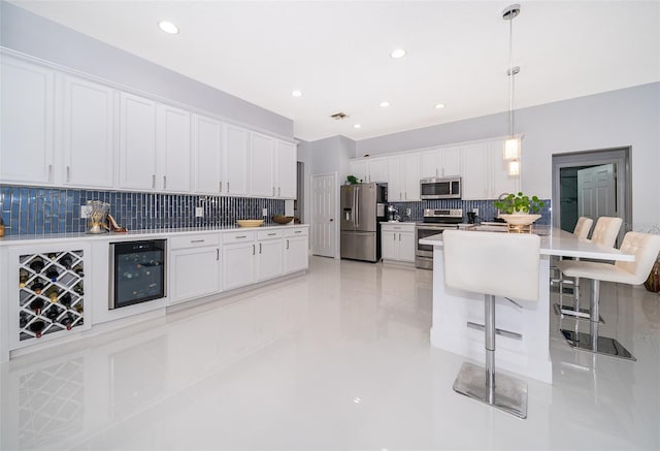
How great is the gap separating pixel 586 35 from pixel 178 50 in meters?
4.24

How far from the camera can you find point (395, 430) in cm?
139

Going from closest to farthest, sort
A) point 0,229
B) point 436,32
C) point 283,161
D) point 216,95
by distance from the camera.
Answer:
point 0,229, point 436,32, point 216,95, point 283,161

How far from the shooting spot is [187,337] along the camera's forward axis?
7.84 feet

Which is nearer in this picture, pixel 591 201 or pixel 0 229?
pixel 0 229

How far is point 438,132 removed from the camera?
223 inches

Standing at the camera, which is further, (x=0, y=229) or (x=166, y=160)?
(x=166, y=160)

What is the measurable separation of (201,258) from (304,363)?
189 cm

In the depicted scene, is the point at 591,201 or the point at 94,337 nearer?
the point at 94,337

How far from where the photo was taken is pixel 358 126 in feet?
18.8

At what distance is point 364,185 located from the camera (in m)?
5.89

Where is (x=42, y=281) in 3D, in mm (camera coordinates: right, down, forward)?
(-2259, 438, 2143)

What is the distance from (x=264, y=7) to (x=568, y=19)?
2.75 m

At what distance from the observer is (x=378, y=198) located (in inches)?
232

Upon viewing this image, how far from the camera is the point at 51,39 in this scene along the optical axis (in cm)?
261

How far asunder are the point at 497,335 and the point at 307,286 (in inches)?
102

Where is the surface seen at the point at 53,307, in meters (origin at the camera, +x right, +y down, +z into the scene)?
(-2.24, 0.66, 2.21)

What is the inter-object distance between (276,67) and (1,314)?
134 inches

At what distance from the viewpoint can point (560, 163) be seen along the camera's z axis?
4.69 metres

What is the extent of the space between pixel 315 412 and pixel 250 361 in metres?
0.72

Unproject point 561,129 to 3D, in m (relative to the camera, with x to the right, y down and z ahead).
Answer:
(3.81, -1.58, 4.48)

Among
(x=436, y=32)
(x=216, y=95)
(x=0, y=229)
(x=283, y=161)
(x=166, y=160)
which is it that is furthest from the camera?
(x=283, y=161)

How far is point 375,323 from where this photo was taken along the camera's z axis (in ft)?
8.95
